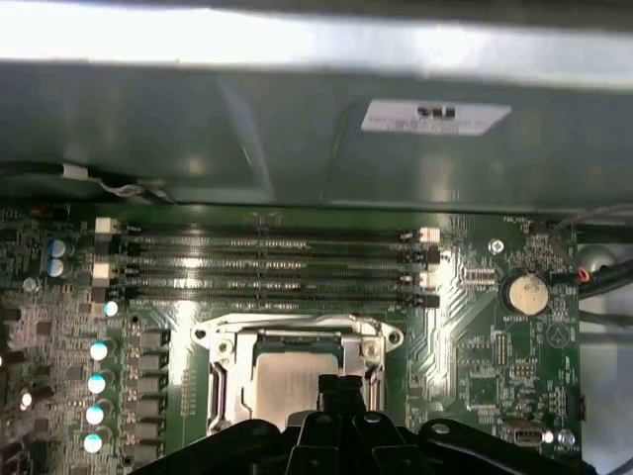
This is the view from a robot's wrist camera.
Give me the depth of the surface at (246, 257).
Roughly 7.5 inches from the viewpoint.
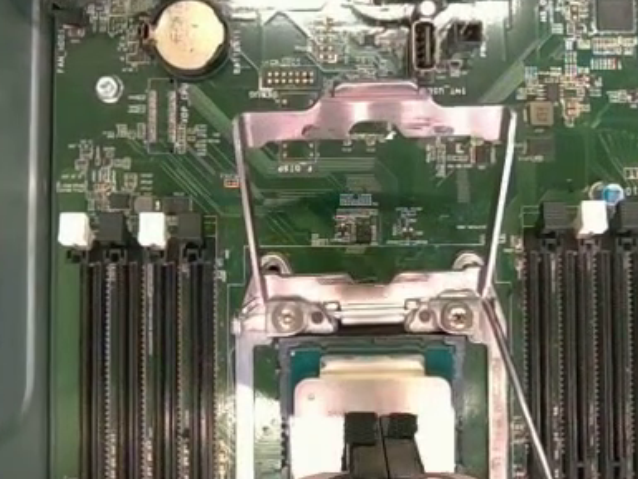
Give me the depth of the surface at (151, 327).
Roughly 7.3 inches from the viewpoint.
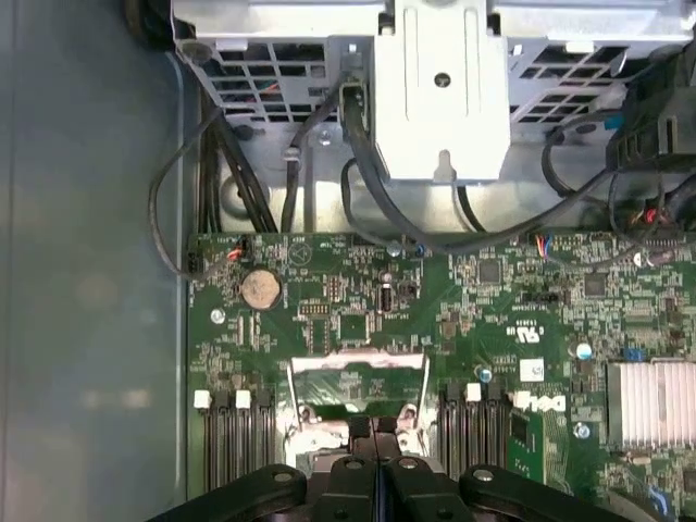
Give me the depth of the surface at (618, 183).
Roughly 9.2 inches from the viewpoint.
